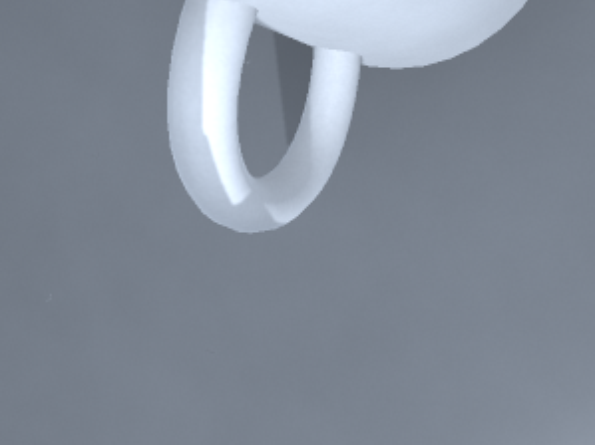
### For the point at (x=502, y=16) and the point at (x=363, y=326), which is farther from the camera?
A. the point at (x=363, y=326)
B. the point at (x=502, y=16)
A.

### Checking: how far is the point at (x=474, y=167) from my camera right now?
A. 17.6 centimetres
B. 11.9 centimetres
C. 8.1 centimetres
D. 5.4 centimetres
A.

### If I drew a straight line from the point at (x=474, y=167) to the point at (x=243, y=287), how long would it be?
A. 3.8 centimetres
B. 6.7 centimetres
B.

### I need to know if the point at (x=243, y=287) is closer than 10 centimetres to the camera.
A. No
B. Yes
A.

